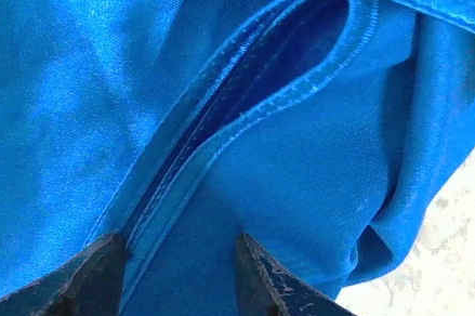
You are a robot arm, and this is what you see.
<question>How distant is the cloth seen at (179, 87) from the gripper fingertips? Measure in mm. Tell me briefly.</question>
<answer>48 mm in a straight line.</answer>
